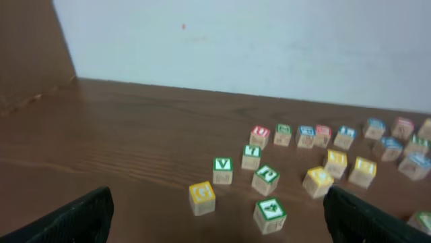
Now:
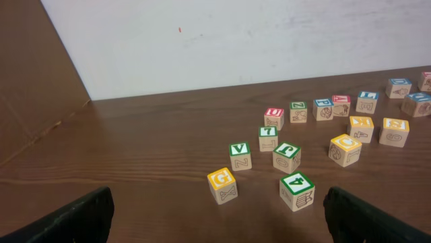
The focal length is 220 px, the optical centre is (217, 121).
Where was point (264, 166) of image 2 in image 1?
[243, 183]
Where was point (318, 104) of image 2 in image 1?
[302, 132]
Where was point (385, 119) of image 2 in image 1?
[357, 160]
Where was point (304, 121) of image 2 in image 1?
[286, 144]
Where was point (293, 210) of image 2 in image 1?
[263, 233]
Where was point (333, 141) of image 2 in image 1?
[309, 172]
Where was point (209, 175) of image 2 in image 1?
[190, 187]
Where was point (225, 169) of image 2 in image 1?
[207, 183]
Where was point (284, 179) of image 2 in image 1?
[260, 204]
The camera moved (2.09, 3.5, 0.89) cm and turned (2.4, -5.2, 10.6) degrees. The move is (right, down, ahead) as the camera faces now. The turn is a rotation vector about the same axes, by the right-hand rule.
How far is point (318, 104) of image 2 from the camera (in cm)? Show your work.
Match in image 1: (302, 132)
Lens distortion: small
Corrected for the turn = (302, 132) rotated by (-2.4, 5.2, -10.6) degrees = (327, 123)
Parallax in y = 123 - 104 = 19 px
Pixels from centre = 123 - 121 = 2 px
Depth = (focal length * move down - pixels from centre * move ahead) / parallax = (220 * 3.5 - 2 * 0.89) / 19 = (770 - 1.78) / 19 = 768.22 / 19 = 40.4 cm
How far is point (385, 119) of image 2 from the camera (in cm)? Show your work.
Match in image 1: (357, 160)
Lens distortion: small
Corrected for the turn = (357, 160) rotated by (-2.4, 5.2, -10.6) degrees = (394, 142)
Parallax in y = 142 - 119 = 23 px
Pixels from centre = 142 - 121 = 21 px
Depth = (focal length * move down - pixels from centre * move ahead) / parallax = (220 * 3.5 - 21 * 0.89) / 23 = (770 - 18.69) / 23 = 751.31 / 23 = 32.7 cm
